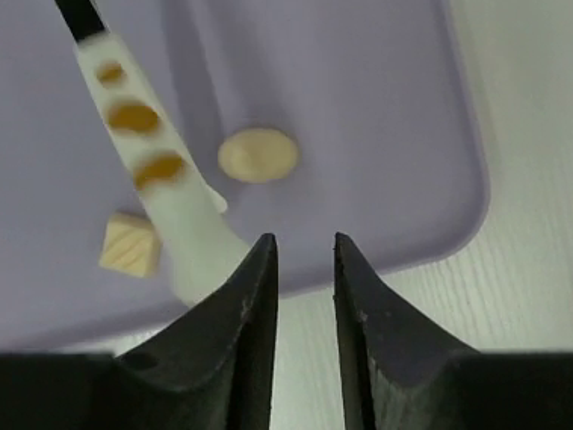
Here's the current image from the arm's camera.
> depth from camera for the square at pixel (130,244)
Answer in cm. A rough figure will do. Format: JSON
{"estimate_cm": 29}
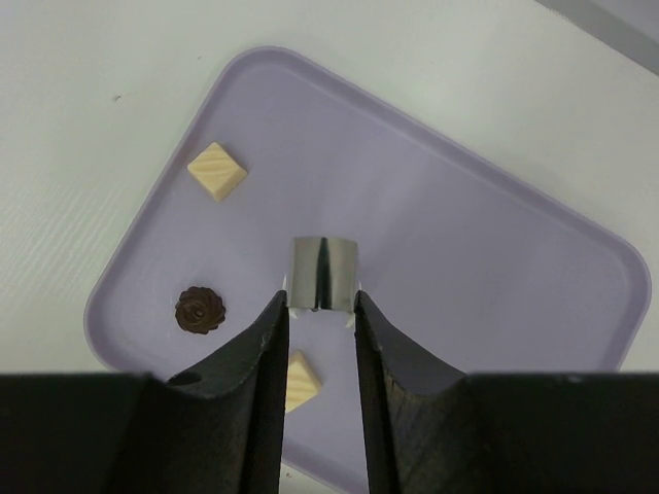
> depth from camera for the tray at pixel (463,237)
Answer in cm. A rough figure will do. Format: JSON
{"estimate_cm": 26}
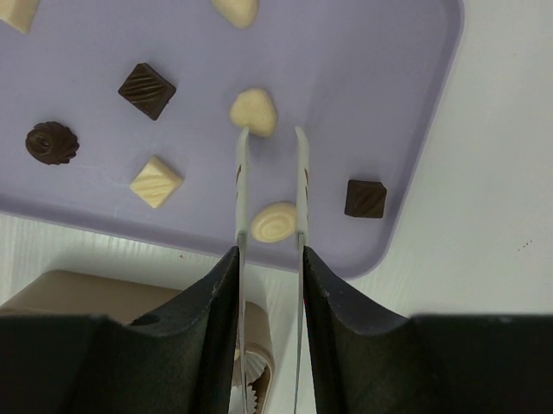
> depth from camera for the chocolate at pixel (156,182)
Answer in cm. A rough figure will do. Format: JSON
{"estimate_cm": 23}
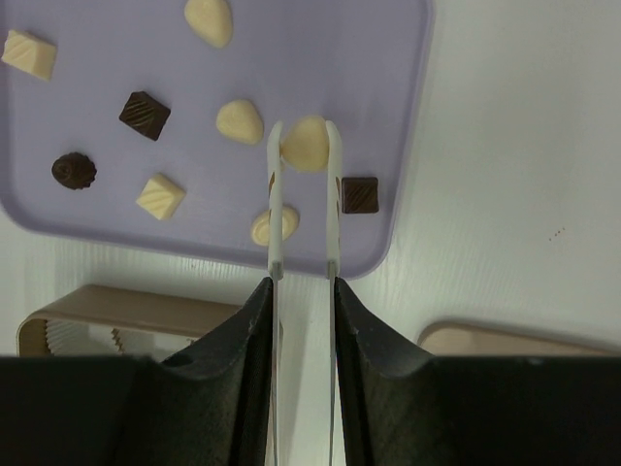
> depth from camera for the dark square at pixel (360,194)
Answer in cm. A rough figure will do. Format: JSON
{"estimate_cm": 27}
